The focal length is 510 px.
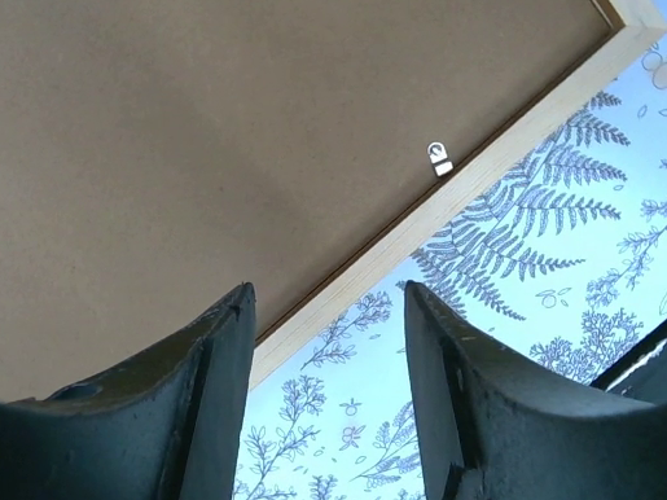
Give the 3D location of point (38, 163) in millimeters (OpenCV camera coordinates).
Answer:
(-139, -41, 237)

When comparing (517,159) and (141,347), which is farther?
(141,347)

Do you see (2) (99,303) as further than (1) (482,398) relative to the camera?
Yes

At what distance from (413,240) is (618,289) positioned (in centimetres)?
12.0

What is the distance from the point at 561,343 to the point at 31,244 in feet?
0.906

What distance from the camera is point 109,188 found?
9.50 inches

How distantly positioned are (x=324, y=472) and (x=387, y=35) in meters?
0.230

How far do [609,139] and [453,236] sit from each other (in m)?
0.091

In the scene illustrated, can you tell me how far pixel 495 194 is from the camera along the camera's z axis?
0.253 meters

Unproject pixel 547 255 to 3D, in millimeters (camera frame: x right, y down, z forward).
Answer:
(111, 3, 262)

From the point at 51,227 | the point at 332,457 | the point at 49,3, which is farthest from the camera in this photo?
the point at 332,457

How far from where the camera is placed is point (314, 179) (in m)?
0.246

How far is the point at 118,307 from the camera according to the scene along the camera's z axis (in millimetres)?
255

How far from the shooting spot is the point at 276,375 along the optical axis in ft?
0.881

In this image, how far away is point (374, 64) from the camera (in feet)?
0.771

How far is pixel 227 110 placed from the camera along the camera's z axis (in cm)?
23.6

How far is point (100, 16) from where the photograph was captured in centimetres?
22.4

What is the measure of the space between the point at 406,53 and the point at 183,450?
0.676 ft

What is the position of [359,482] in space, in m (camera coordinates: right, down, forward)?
(0.014, 0.129, 0.286)

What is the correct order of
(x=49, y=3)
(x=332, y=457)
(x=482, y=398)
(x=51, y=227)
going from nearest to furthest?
(x=482, y=398) < (x=49, y=3) < (x=51, y=227) < (x=332, y=457)

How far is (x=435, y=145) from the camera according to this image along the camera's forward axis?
0.804 feet

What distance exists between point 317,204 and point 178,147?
72mm

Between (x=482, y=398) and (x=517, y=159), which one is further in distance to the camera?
(x=517, y=159)
